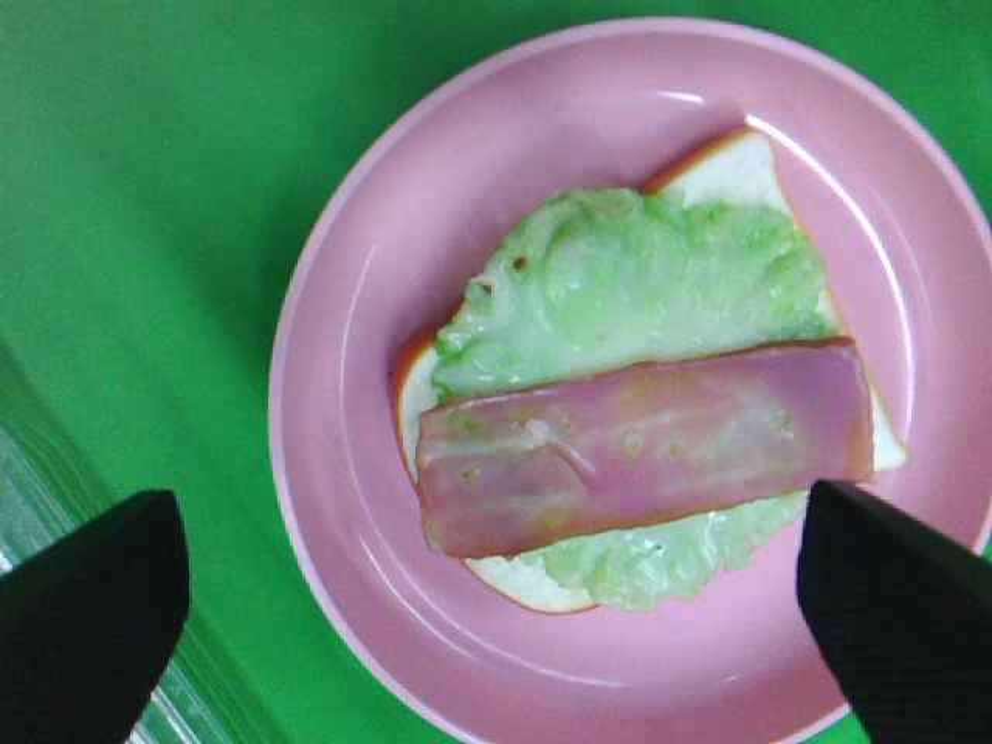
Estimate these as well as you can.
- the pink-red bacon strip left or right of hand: right
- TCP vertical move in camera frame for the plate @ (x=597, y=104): up
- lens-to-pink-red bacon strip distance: 20.6 cm
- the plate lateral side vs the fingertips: right
